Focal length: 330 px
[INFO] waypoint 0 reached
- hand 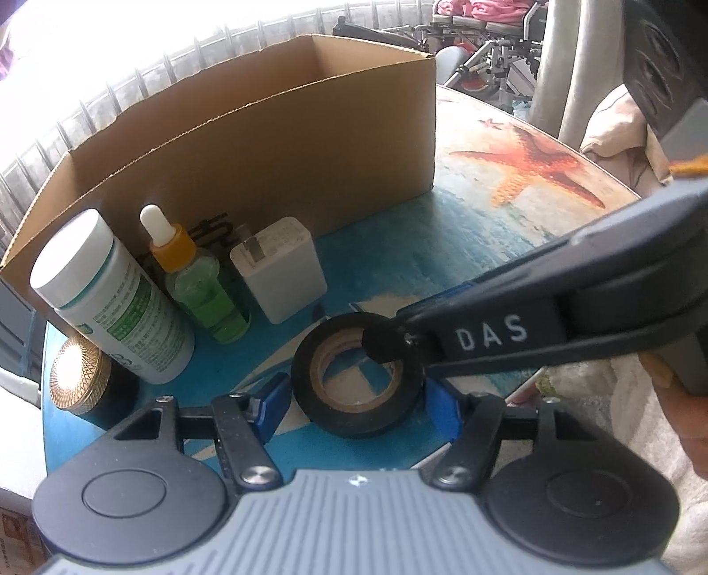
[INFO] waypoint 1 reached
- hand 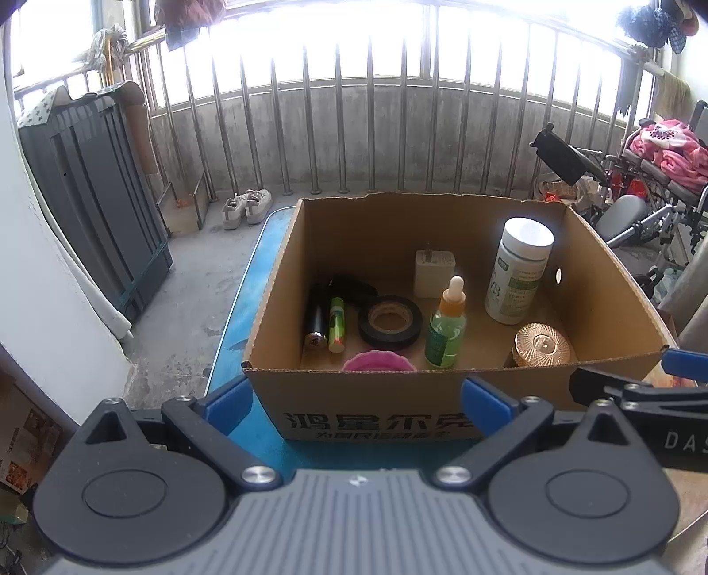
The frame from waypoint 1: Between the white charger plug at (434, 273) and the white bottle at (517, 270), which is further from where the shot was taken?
The white charger plug.
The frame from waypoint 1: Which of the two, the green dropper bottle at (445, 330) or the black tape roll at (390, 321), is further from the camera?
The black tape roll.
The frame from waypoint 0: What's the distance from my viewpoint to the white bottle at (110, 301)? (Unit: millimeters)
About 120 millimeters.
